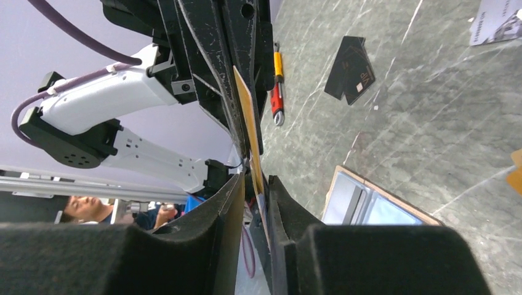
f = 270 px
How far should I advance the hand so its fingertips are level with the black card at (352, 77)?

9in forward.

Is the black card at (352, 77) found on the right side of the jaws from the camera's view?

Yes

